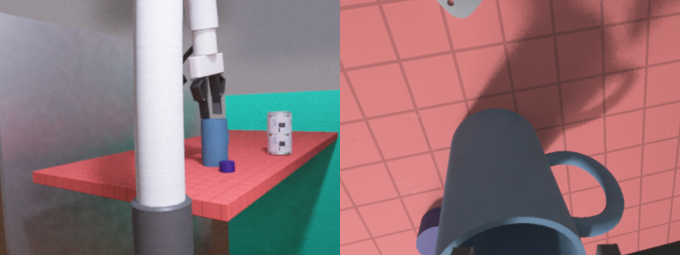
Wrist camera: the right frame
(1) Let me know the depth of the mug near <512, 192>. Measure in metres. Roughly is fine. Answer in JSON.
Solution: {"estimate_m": 0.13}
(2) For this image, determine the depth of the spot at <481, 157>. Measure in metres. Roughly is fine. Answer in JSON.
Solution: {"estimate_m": 0.16}
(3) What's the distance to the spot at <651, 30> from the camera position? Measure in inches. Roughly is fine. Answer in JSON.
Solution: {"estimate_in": 8}
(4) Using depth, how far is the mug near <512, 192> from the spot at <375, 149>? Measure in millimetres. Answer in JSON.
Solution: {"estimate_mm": 134}
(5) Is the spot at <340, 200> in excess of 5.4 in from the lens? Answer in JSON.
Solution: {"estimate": true}
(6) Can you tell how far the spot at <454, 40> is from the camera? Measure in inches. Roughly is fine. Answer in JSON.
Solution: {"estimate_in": 8}
